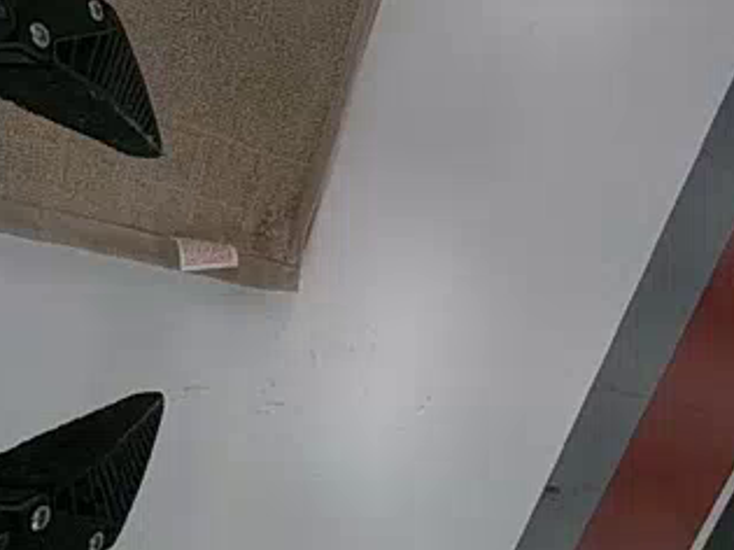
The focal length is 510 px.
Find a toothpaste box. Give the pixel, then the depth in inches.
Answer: The camera can't see the toothpaste box from here.
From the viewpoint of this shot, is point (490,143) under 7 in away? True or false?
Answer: false
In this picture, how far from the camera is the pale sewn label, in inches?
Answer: The pale sewn label is at a depth of 9.9 in.
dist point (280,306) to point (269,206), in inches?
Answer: Between point (280,306) and point (269,206), the distance is 2.4 in.
